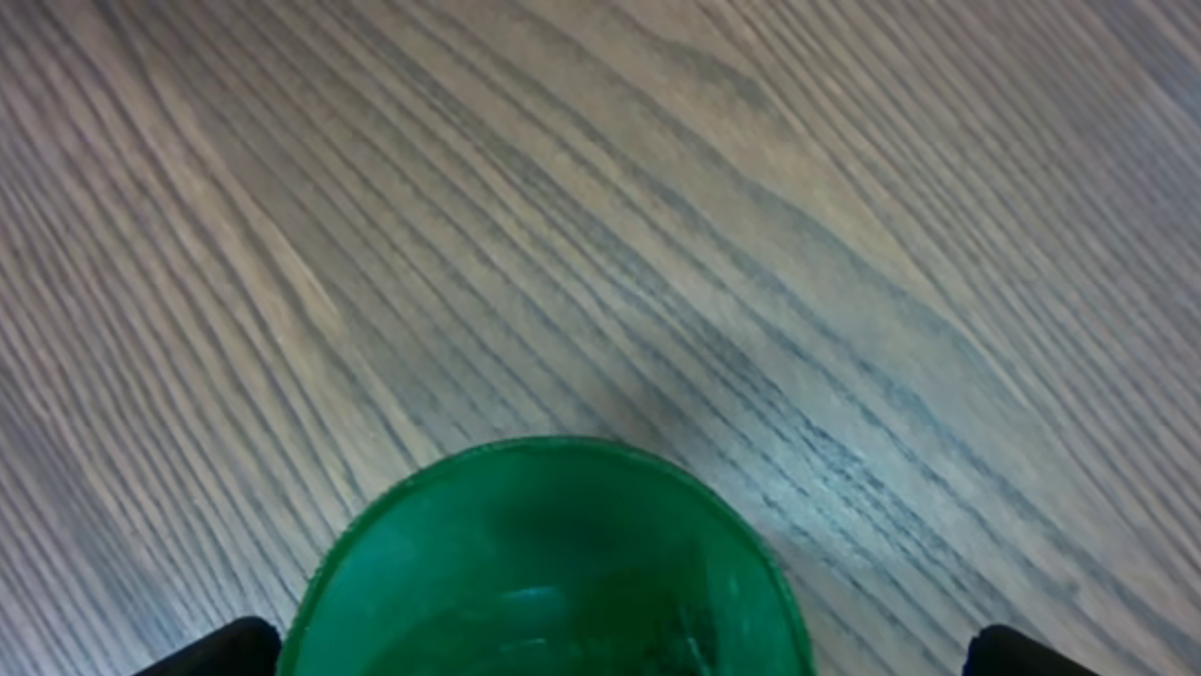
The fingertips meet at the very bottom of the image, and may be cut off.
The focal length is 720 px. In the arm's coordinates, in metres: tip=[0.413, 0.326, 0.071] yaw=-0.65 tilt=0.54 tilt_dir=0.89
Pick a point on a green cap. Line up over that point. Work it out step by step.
Green cap: pixel (543, 650)
Going straight down, the gripper lands at: (628, 659)
Gap right in the image ≈ -0.009 m
Gap up in the image ≈ 0.004 m
Image right, in the arm's axes = (cos(yaw), sin(yaw)) = (cos(-0.65), sin(-0.65)) = (0.796, -0.605)
Image up, in the arm's axes = (-sin(yaw), cos(yaw)) = (0.605, 0.796)
Move = gap right × image right + gap up × image up = -0.009 × (0.796, -0.605) + 0.004 × (0.605, 0.796) = (-0.005, 0.009) m
Goal = tip + move = (0.413, 0.326) + (-0.005, 0.009) = (0.408, 0.335) m
Length of the move = √((-0.005)² + 0.009²) = 0.010 m
Lined up before the move (within 0.02 m)? 0.010 < 0.02, so yes
